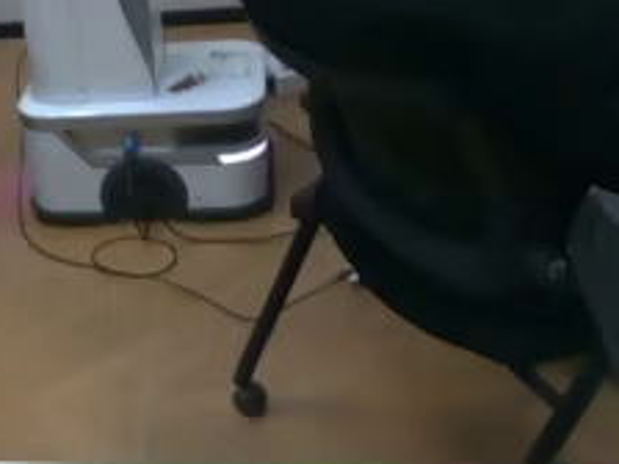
Estimate the distance between the camera and pixel (67,12). Use metres.
Answer: 1.84
So which is further, pixel (42,145) or pixel (562,307)?
Answer: pixel (42,145)
Depth of pixel (1,95) from the viewer? Use metres.
Answer: 2.70
What's the distance from my viewpoint to pixel (169,133)? Use metres.
Answer: 1.97
Can you tell how far pixel (131,20) is from the camera? Use metres.
Answer: 1.87
How far is pixel (131,20) from pixel (169,133)? Use metres.
Answer: 0.26
Where along the depth axis is pixel (167,233), counting from the camera? Use metres.
Answer: 2.04
